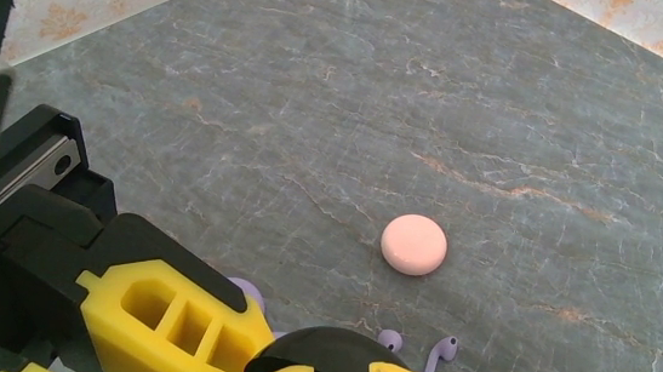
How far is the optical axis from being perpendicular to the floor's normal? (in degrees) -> 52
